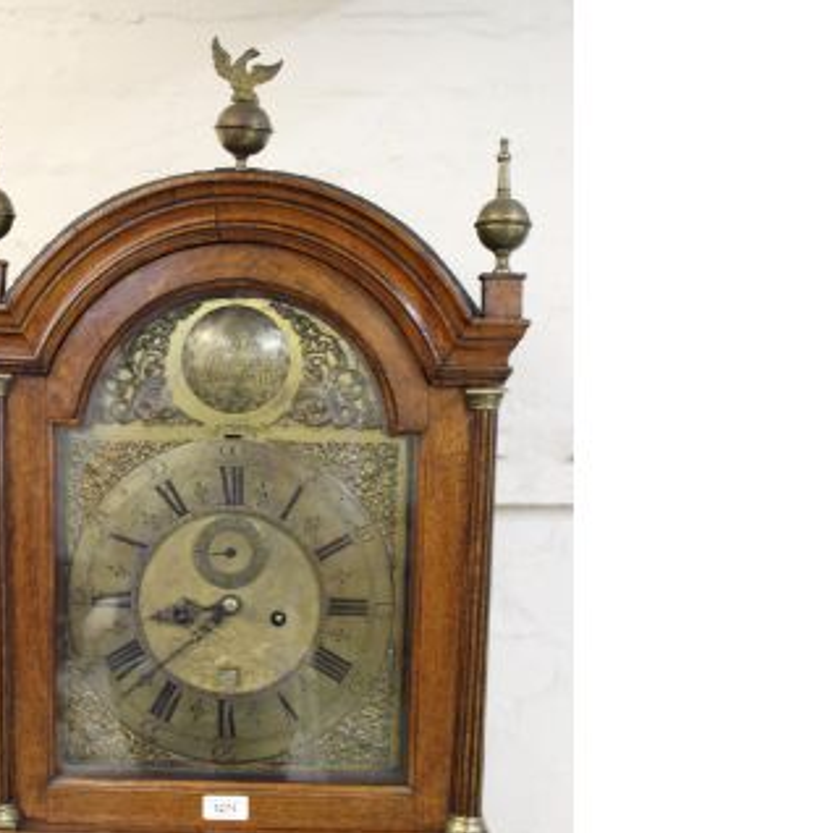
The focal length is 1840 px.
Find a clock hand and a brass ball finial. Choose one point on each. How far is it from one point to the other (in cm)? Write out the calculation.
Clock hand: pixel (174, 656), depth ≈ 164.8 cm
Brass ball finial: pixel (504, 218), depth ≈ 159.4 cm
Gap across the image ≈ 47.9 cm
Depth gap = 164.8 - 159.4 = 5.4 cm
Total distance = √(gap across the image² + depth gap²) = √(47.9² + 5.4²) = 48.2 cm
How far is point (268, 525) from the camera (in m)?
1.644
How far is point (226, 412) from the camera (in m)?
1.638
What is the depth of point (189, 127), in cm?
195.2
